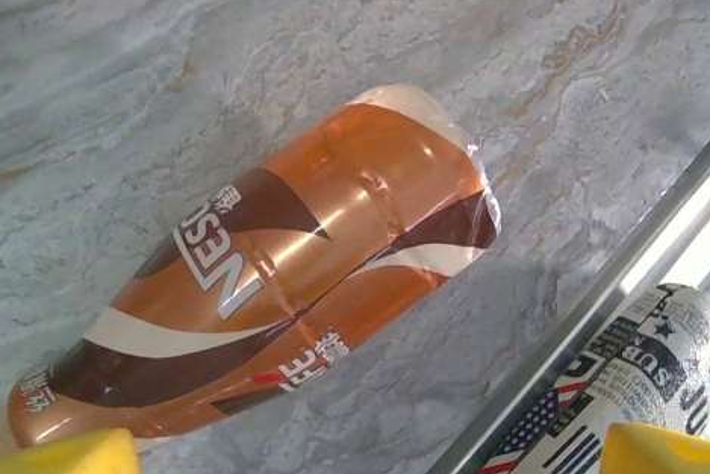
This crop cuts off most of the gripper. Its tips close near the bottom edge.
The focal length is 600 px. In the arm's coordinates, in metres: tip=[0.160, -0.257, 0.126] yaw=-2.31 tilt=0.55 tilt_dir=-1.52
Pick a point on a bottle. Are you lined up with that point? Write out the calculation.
Bottle: at (306, 255)
Going straight down, the gripper lands at: (275, 368)
Offset right in the image: about 0.006 m
Offset up in the image: about 0.027 m
Image right, in the arm's axes = (cos(yaw), sin(yaw)) = (cos(-2.31), sin(-2.31)) = (-0.674, -0.739)
Image up, in the arm's axes = (-sin(yaw), cos(yaw)) = (0.739, -0.674)
Move = offset right * image right + offset up * image up = 0.006 * (-0.674, -0.739) + 0.027 * (0.739, -0.674) = (0.016, -0.023) m
New position = tip + move = (0.160, -0.257) + (0.016, -0.023) = (0.176, -0.280) m
Length of the move = sqrt(0.016^2 + (-0.023)^2) = 0.028 m
Lined up (within 0.02 m)? 0.028 >= 0.02, so no
